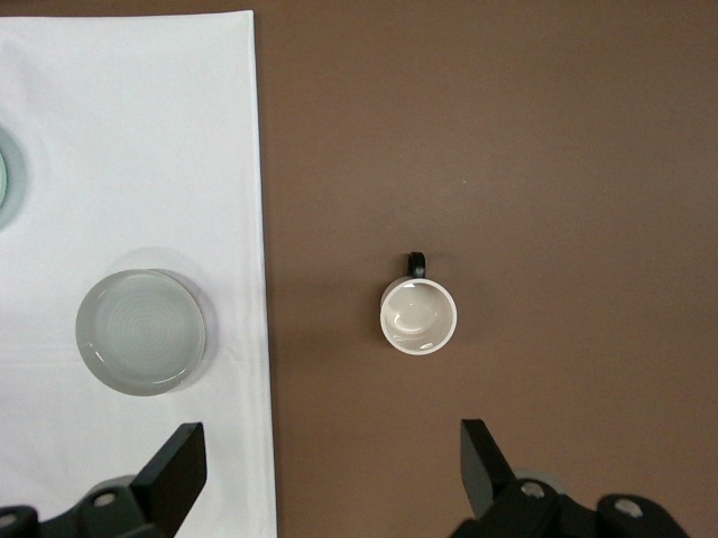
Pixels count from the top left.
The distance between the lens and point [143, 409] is 63.4 cm.
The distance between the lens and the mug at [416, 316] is 61.6 cm.
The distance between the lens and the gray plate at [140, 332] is 61.8 cm.
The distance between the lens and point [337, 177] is 60.5 cm.
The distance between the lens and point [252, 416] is 63.3 cm.
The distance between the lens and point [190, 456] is 13.6 cm.
